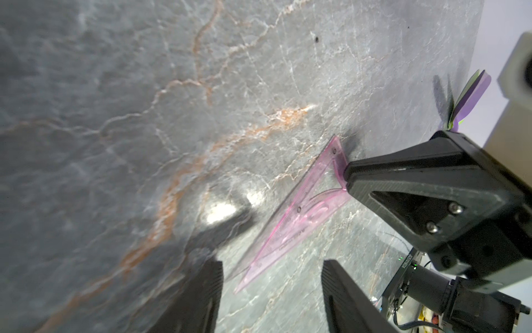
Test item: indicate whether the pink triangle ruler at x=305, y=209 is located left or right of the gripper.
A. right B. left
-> A
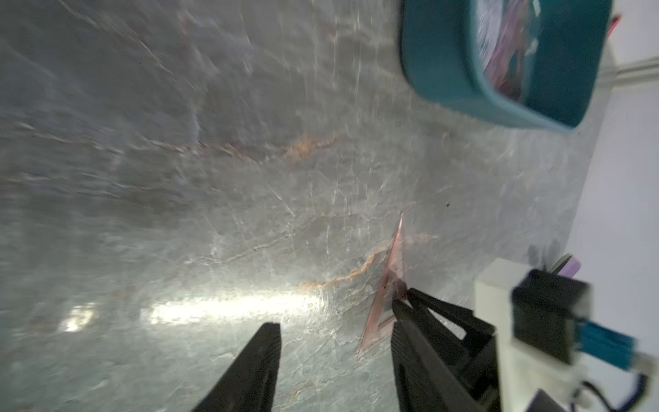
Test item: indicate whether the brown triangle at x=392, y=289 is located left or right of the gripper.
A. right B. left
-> A
